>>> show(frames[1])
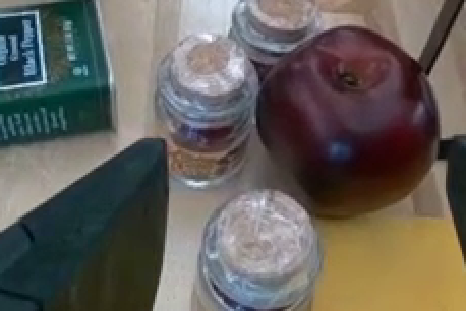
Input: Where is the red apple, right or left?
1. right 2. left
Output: 1. right
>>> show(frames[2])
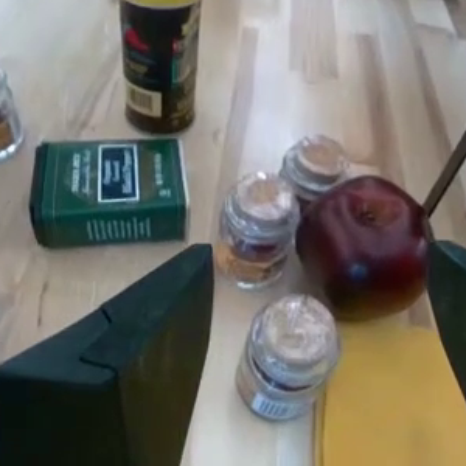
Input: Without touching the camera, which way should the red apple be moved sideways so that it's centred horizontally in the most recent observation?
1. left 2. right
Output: 1. left
